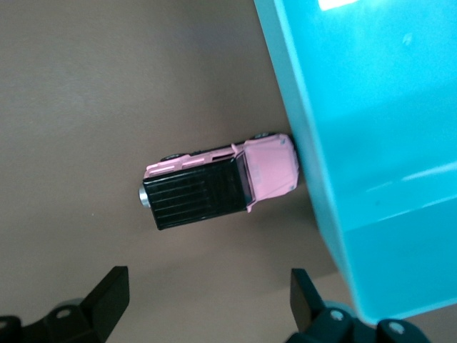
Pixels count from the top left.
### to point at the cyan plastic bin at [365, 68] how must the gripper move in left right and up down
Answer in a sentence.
To aim the arm at the cyan plastic bin at [365, 68], jog it 4.9 inches to the right and 5.4 inches up.

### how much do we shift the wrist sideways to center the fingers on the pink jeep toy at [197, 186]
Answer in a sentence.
The side offset from the fingertips to the pink jeep toy at [197, 186] works out to 0.5 inches to the left.

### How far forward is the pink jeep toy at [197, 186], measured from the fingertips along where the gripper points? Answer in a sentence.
Only counting the approach direction, the pink jeep toy at [197, 186] is forward of the fingertip plane by 1.7 inches.

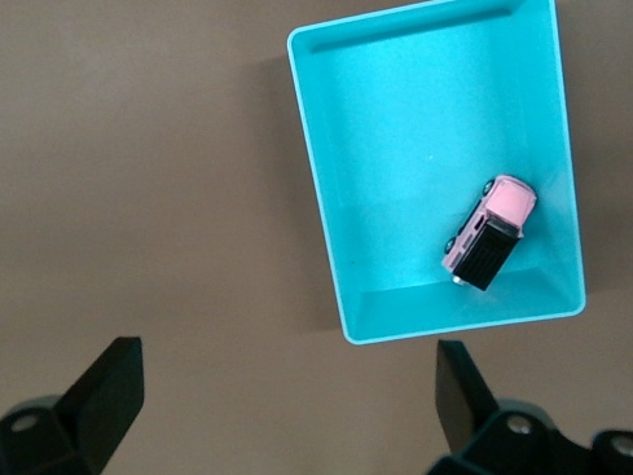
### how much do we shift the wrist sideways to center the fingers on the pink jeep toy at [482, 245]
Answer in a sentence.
The side offset from the fingertips to the pink jeep toy at [482, 245] works out to 6.8 inches to the right.

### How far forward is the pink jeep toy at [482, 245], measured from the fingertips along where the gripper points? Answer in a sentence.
Only counting the approach direction, the pink jeep toy at [482, 245] is forward of the fingertip plane by 13.5 inches.

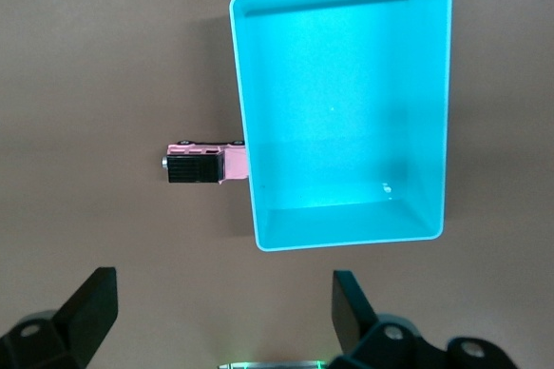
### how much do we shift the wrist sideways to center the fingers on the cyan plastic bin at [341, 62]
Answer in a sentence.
The side offset from the fingertips to the cyan plastic bin at [341, 62] works out to 5.5 inches to the right.

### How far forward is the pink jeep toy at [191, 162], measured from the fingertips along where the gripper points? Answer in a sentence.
Only counting the approach direction, the pink jeep toy at [191, 162] is forward of the fingertip plane by 14.0 inches.

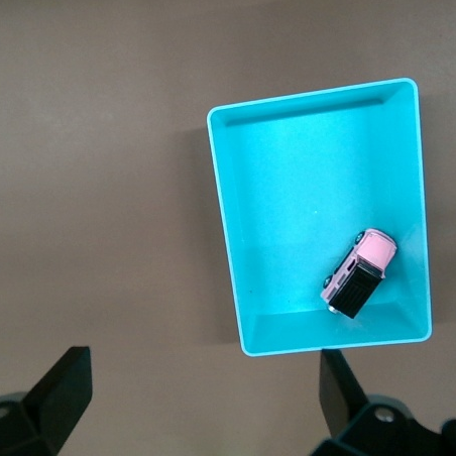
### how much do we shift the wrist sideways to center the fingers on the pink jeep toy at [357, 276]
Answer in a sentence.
The side offset from the fingertips to the pink jeep toy at [357, 276] works out to 6.8 inches to the right.

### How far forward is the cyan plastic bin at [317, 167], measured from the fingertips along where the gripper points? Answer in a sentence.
Only counting the approach direction, the cyan plastic bin at [317, 167] is forward of the fingertip plane by 16.3 inches.

